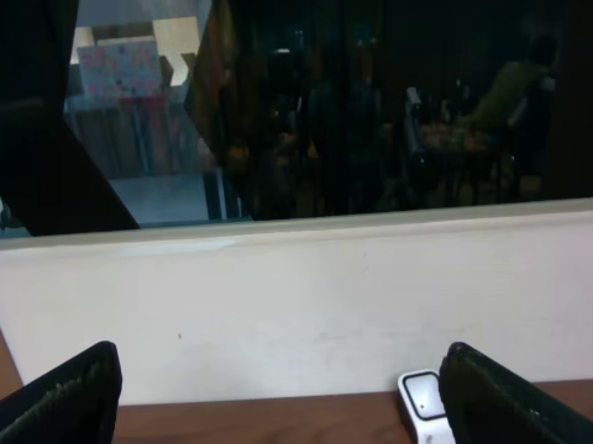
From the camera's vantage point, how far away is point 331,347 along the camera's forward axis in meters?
0.787

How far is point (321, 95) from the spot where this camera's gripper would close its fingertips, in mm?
613

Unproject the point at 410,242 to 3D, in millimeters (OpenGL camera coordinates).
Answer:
(200, -36, -715)

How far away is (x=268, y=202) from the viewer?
28.39 inches

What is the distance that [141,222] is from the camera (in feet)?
2.373

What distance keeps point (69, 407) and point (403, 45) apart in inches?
26.58

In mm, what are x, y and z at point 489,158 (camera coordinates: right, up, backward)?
(336, 111, -714)

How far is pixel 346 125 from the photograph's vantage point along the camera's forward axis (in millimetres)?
677

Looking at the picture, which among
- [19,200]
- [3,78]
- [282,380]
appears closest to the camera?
[3,78]

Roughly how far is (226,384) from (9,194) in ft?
1.804

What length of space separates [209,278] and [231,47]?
39.3 cm

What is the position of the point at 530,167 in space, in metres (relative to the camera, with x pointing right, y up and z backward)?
(0.412, 0.097, -0.724)

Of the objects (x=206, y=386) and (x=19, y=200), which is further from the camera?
(x=206, y=386)

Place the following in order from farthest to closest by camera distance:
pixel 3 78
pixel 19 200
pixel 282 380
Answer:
pixel 282 380 > pixel 19 200 > pixel 3 78

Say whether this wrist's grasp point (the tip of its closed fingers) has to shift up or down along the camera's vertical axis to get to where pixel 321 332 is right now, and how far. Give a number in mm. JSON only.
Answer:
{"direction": "down", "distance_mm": 179}

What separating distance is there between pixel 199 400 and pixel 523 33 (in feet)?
2.924

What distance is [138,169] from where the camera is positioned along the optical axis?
27.04 inches

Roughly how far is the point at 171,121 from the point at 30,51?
0.240 meters

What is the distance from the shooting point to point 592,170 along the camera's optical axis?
732 millimetres

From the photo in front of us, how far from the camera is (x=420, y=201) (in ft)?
2.417

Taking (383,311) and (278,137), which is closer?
(278,137)

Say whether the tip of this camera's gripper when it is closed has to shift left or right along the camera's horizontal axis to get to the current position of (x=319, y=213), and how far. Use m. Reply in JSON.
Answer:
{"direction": "right", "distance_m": 0.046}

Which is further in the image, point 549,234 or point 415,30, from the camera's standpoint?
point 549,234

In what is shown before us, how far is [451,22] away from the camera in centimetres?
62.7

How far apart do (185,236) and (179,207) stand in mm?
54

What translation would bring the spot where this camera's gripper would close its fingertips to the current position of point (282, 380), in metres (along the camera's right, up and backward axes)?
(-0.024, -0.290, -0.721)

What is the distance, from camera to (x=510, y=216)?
28.30 inches
